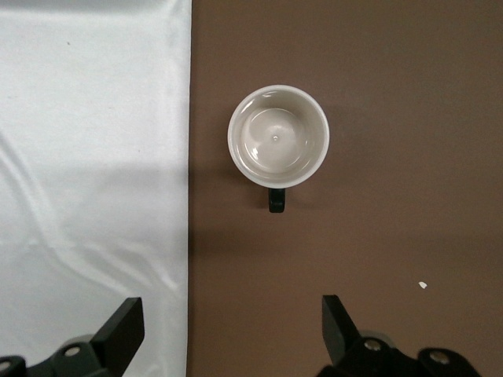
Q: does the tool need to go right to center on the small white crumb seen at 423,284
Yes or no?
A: yes
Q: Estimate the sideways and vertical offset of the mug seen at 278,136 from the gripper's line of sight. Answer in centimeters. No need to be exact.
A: 4cm to the right; 10cm up
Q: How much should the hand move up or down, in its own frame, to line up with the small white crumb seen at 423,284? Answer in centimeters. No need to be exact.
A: 9cm down
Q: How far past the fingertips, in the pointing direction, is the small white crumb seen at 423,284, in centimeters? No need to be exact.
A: 21cm
